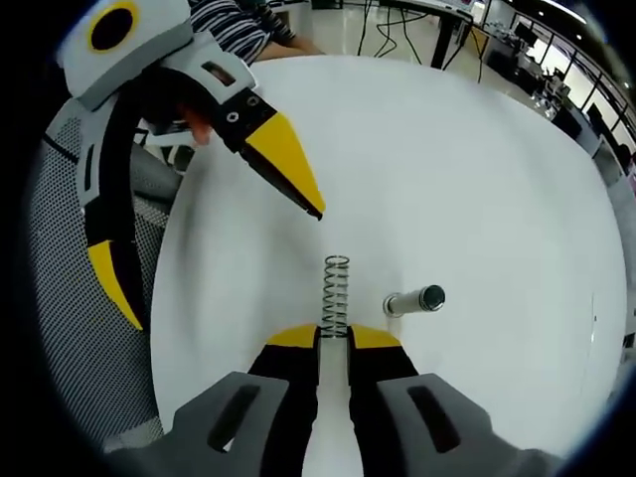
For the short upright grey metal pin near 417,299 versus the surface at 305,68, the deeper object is the surface at 305,68.
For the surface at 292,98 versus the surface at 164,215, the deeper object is the surface at 292,98.
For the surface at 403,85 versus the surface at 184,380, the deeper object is the surface at 403,85.
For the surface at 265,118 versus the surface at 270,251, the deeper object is the surface at 270,251.
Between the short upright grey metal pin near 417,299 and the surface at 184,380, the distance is 177 mm.
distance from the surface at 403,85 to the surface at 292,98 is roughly 163 mm
